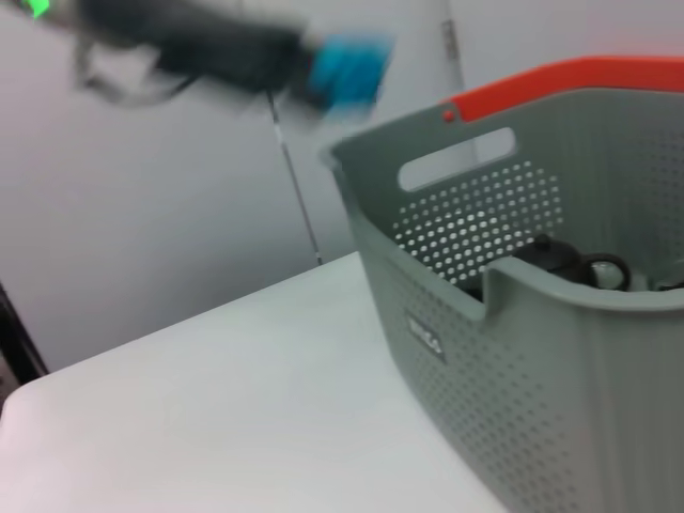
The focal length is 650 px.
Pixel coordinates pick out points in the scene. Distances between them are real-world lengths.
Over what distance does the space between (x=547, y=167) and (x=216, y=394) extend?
36.6 cm

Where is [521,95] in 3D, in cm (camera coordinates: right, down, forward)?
(15.0, -14.4, 56.6)

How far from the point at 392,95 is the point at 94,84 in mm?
356

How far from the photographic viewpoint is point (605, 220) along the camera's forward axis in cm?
59.9

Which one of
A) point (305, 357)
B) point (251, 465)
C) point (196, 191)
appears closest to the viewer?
point (251, 465)

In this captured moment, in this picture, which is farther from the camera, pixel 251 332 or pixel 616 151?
pixel 251 332

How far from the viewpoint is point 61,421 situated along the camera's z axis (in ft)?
2.030

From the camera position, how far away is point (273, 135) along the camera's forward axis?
813mm

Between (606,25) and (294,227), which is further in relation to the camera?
(294,227)

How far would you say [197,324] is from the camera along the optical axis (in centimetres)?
73.1

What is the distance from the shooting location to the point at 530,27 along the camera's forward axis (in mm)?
650

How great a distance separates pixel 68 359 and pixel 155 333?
0.202m

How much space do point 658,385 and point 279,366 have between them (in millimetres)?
418

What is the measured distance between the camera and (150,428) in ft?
1.878

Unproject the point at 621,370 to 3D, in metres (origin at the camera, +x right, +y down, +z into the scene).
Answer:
(0.097, 0.039, 0.233)

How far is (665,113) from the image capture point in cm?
49.6

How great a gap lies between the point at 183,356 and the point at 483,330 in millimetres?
438

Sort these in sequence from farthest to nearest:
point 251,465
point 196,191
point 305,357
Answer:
1. point 196,191
2. point 305,357
3. point 251,465

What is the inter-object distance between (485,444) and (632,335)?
171 mm

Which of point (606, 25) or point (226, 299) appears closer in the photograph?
point (606, 25)

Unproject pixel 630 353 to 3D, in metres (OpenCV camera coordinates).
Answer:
(0.098, 0.032, 0.227)

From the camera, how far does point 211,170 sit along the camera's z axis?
0.811 meters

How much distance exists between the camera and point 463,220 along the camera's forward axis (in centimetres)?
58.4
